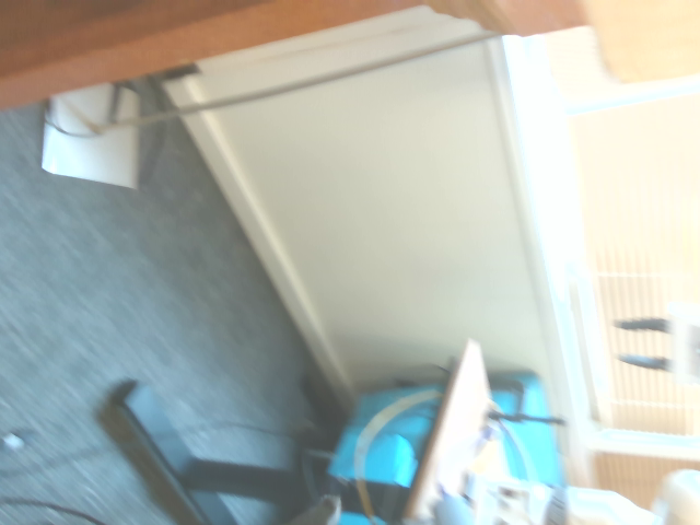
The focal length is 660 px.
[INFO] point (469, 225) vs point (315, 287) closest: Point (469, 225).
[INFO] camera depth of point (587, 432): 7.9 ft.
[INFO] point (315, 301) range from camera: 8.0 ft.
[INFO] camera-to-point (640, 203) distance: 6.2 ft.
